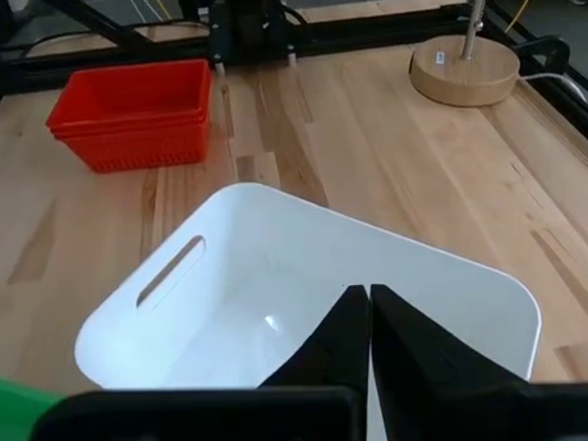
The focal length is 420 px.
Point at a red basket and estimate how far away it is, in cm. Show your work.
Location: (128, 119)
Opposite edges: (48, 125), (207, 110)
Size in the image = sqrt((207 - 48)^2 + (125 - 110)^2) = 160 px
Physical size: about 15.6 cm
Depth = focal length * physical size / size in the image = 420 * 15.6 / 160 = 41.0 cm
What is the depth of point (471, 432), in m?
0.047
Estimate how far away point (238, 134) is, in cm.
50.8
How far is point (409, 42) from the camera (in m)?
0.657
